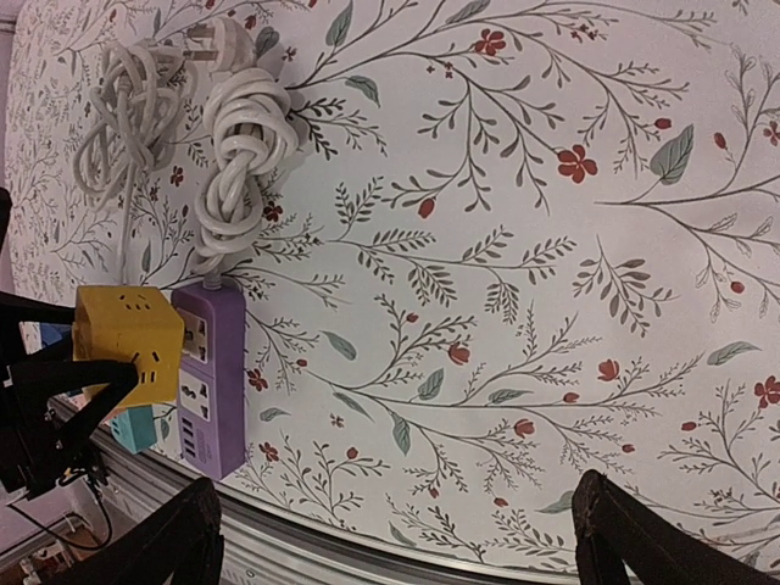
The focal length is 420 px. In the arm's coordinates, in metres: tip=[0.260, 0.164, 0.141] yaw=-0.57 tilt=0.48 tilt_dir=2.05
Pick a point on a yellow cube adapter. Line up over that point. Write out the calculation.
Yellow cube adapter: pixel (126, 323)
Where the gripper would land: (500, 343)
Gap right in the picture ≈ -0.179 m
Gap up in the picture ≈ 0.016 m
Picture right, in the arm's axes = (cos(yaw), sin(yaw)) = (cos(-0.57), sin(-0.57)) = (0.842, -0.540)
Picture up, in the arm's axes = (-sin(yaw), cos(yaw)) = (0.540, 0.842)
Move = gap right × picture right + gap up × picture up = -0.179 × (0.842, -0.540) + 0.016 × (0.540, 0.842) = (-0.142, 0.110) m
New position = tip + move = (0.260, 0.164) + (-0.142, 0.110) = (0.118, 0.274) m
Length of the move = √((-0.142)² + 0.110²) = 0.180 m
Lined up before moving (within 0.02 m)? 0.180 ≥ 0.02, so no
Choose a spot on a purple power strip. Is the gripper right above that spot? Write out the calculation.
Purple power strip: pixel (210, 401)
Where the gripper would land: (500, 343)
Gap right in the picture ≈ -0.195 m
Gap up in the picture ≈ -0.062 m
Picture right, in the arm's axes = (cos(yaw), sin(yaw)) = (cos(-0.57), sin(-0.57)) = (0.842, -0.540)
Picture up, in the arm's axes = (-sin(yaw), cos(yaw)) = (0.540, 0.842)
Move = gap right × picture right + gap up × picture up = -0.195 × (0.842, -0.540) + (-0.062) × (0.540, 0.842) = (-0.198, 0.053) m
New position = tip + move = (0.260, 0.164) + (-0.198, 0.053) = (0.062, 0.217) m
Length of the move = √((-0.198)² + 0.053²) = 0.205 m
Lined up (within 0.02 m)? 0.205 ≥ 0.02, so no
